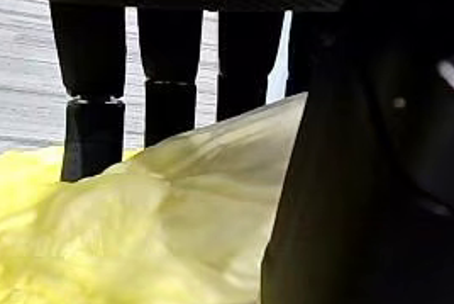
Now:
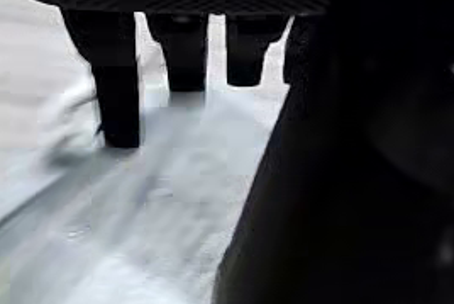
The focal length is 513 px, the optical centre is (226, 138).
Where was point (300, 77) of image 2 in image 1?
on the gripper
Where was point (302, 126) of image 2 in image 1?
on the gripper
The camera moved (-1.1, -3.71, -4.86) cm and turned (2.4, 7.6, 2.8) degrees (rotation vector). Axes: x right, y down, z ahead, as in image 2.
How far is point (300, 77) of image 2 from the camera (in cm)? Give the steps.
Match in image 1: it moves with the camera, so can't triangulate
Depth ≈ 6.5 cm
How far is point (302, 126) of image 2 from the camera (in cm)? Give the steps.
Match in image 1: it moves with the camera, so can't triangulate
Depth ≈ 6.3 cm
